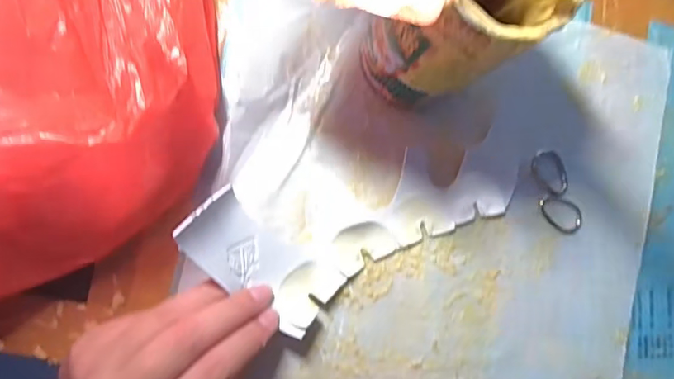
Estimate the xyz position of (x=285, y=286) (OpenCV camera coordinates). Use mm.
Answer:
(-28, 52, 279)

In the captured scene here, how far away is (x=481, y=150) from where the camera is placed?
31.2 centimetres

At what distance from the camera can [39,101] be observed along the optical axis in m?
0.209

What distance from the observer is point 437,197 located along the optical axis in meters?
0.306

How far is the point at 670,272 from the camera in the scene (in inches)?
13.17

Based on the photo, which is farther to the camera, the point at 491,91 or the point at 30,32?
the point at 491,91

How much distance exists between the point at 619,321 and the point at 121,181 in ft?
0.991

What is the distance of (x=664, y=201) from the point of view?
1.099 ft

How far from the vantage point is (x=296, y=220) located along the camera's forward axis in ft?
0.970

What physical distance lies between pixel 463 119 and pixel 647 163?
12.6 centimetres

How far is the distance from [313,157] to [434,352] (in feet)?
0.436

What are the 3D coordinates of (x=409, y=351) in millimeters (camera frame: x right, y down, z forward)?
(42, 93, 302)

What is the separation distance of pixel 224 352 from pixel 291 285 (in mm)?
57

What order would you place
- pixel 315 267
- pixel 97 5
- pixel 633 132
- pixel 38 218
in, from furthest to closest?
1. pixel 633 132
2. pixel 315 267
3. pixel 38 218
4. pixel 97 5

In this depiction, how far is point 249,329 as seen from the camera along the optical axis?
249mm

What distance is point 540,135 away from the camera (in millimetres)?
321

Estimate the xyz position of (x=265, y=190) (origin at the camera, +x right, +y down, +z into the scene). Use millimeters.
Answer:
(-41, 0, 293)

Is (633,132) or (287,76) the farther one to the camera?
(633,132)

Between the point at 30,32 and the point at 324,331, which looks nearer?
the point at 30,32

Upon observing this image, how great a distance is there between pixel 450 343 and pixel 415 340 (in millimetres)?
22

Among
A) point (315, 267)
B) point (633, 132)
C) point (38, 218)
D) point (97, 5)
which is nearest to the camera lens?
point (97, 5)

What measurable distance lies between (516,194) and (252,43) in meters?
0.179

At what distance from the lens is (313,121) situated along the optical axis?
11.76 inches
